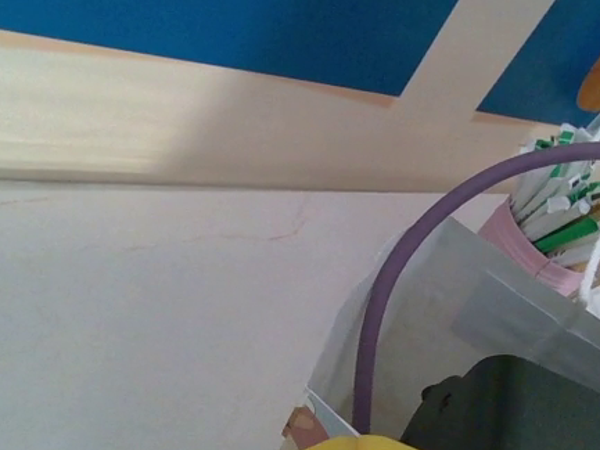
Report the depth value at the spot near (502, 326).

about 8.5 inches

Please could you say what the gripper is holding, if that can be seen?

Nothing can be clearly seen in its grip

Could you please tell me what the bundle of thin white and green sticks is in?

A pink round container

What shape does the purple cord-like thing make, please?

A curved arc

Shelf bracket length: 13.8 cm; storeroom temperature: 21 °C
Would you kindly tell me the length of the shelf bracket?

13.8 cm

